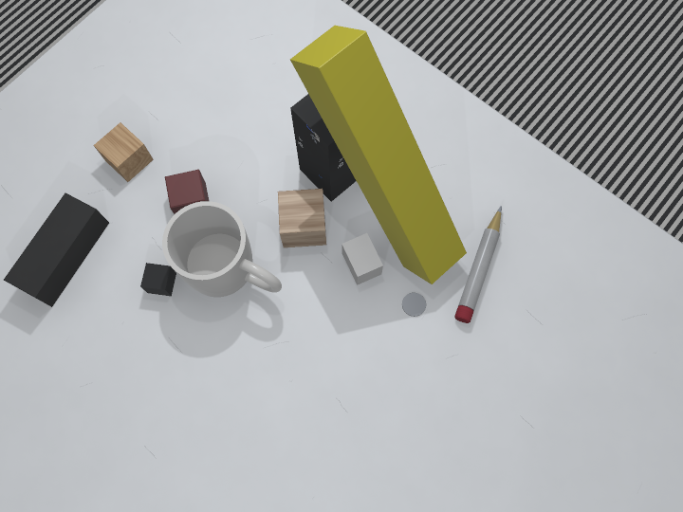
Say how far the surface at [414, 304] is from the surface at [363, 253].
~7 cm.
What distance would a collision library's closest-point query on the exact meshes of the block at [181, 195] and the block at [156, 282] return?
~5 cm.
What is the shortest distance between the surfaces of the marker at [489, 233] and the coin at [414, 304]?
~3 cm.
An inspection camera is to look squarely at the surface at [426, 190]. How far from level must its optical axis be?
~39°.
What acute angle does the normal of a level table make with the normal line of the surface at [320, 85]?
~90°.
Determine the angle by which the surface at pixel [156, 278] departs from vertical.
~90°.
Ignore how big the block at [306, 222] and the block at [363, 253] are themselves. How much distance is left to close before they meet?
~2 cm.
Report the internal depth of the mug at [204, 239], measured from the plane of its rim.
~7 cm.
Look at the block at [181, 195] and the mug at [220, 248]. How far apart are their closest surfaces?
~2 cm.
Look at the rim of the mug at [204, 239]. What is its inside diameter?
~7 cm.
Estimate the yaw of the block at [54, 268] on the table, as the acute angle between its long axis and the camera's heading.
~29°.
